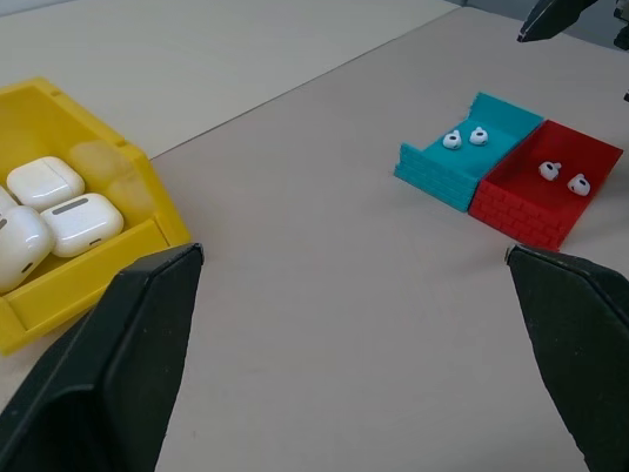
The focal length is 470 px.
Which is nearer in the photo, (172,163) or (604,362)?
(604,362)

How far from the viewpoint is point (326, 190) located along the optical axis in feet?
1.215

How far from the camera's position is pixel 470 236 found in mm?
343

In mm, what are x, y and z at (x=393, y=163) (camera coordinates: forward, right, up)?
(405, 69, 64)

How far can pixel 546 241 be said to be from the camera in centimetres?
33.2

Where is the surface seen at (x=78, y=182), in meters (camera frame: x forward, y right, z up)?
(0.312, -0.161, 0.037)

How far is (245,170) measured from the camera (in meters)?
0.383

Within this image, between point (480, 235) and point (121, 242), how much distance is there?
24.8 centimetres

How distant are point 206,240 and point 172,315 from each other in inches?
9.53

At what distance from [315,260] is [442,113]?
0.833ft

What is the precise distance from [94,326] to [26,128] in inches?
12.84

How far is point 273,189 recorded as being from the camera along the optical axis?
14.43 inches

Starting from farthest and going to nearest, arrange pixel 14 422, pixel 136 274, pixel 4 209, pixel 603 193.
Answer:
1. pixel 603 193
2. pixel 4 209
3. pixel 136 274
4. pixel 14 422

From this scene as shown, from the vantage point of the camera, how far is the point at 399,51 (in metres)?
0.594

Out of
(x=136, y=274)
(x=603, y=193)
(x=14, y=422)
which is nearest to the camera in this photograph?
(x=14, y=422)

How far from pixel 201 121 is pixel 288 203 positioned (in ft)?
0.467

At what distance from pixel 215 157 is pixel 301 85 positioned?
16.6 centimetres

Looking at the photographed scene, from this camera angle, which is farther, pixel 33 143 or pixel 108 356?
pixel 33 143

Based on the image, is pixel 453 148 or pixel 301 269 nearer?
pixel 301 269

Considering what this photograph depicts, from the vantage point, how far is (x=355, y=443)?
22.7 centimetres

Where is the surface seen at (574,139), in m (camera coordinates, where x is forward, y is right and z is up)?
(0.417, 0.236, 0.089)

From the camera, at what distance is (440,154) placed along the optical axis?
41.8 cm

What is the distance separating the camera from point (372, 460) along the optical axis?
0.727ft
